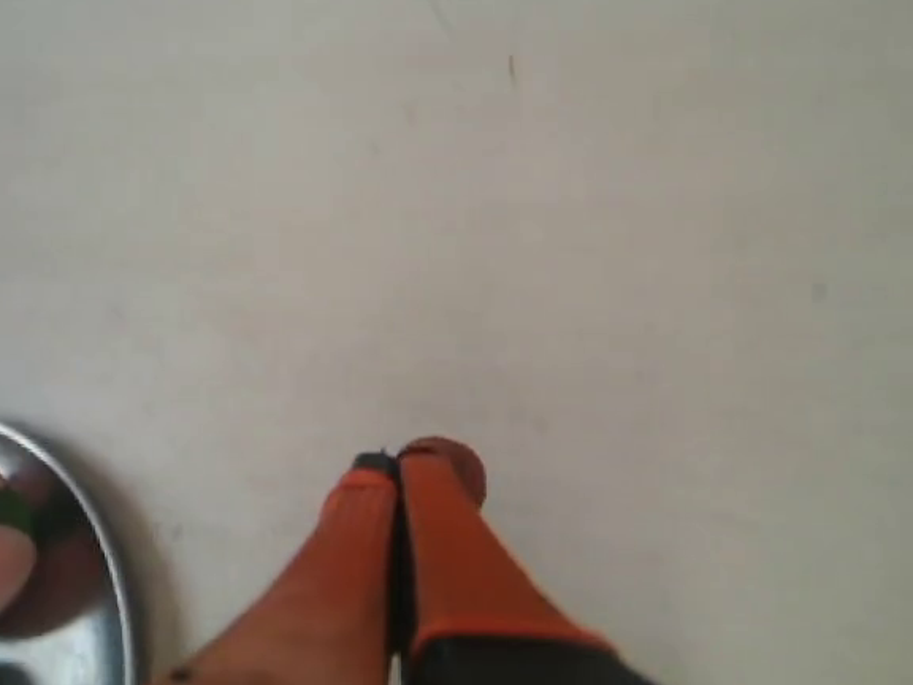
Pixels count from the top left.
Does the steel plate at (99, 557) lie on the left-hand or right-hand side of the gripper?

Left

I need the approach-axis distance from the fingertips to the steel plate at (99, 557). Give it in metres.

Around 0.186m

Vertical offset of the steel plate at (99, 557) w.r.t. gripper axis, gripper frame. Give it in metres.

0.154m down

